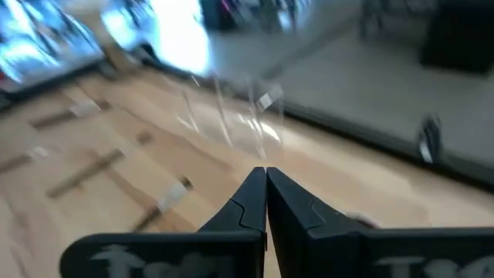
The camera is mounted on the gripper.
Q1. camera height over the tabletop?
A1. 9.5 in

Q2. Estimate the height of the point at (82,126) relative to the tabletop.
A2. 0.0 in

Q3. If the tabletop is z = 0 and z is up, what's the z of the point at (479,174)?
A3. 0.6 in

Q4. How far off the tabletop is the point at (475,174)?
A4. 0.6 in

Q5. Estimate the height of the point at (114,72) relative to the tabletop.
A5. 0.6 in

